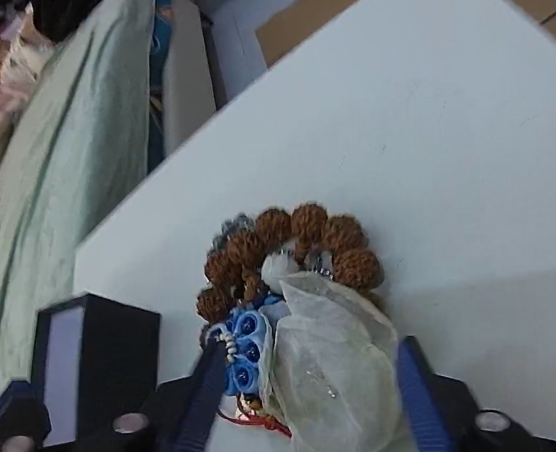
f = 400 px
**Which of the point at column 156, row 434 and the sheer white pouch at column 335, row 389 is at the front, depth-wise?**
The point at column 156, row 434.

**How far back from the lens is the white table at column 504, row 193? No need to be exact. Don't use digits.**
Fourteen centimetres.

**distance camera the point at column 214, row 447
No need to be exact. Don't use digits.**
Twenty centimetres.

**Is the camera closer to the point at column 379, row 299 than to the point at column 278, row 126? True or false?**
True.

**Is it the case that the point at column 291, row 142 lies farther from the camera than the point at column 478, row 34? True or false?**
True.

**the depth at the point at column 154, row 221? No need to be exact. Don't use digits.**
Thirty-two centimetres.

